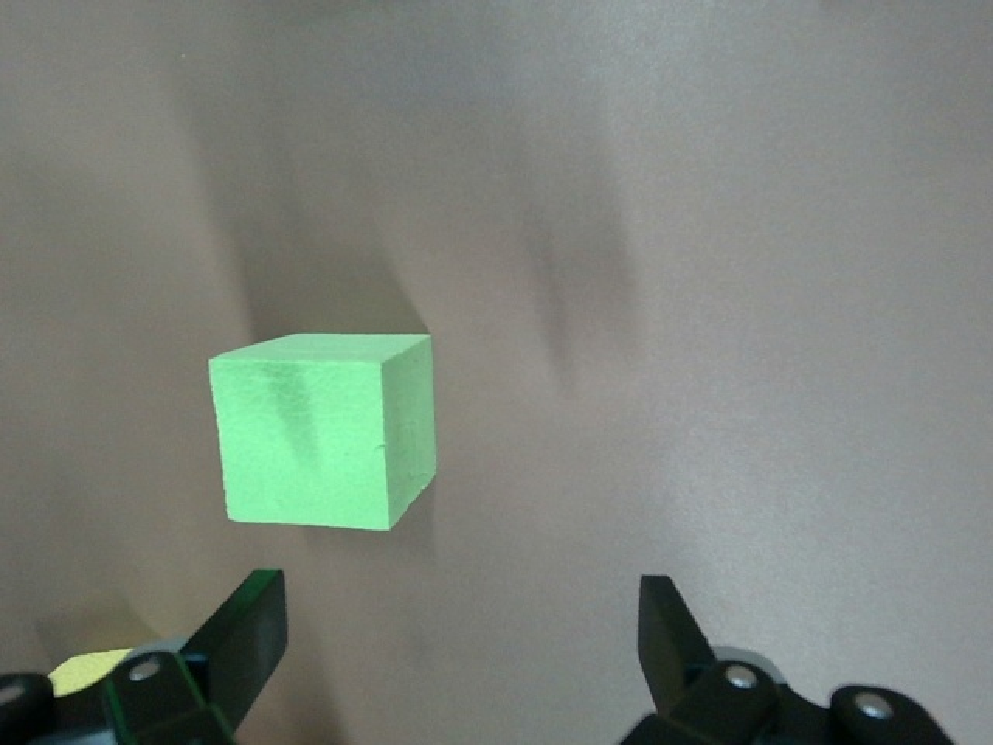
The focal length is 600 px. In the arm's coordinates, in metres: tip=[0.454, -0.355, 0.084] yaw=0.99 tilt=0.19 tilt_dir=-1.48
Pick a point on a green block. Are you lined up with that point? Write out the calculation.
Green block: pixel (321, 432)
Where the gripper would land: (509, 481)
Offset right in the image ≈ -0.054 m
Offset up in the image ≈ 0.038 m
Image right, in the arm's axes = (cos(yaw), sin(yaw)) = (cos(0.99), sin(0.99)) = (0.549, 0.836)
Image up, in the arm's axes = (-sin(yaw), cos(yaw)) = (-0.836, 0.549)
Move = offset right · image right + offset up · image up = -0.054 · (0.549, 0.836) + 0.038 · (-0.836, 0.549) = (-0.061, -0.024) m
Target = tip + move = (0.454, -0.355) + (-0.061, -0.024) = (0.393, -0.379) m
Length of the move = √((-0.061)² + (-0.024)²) = 0.066 m
Lined up (within 0.02 m)? 0.066 ≥ 0.02, so no
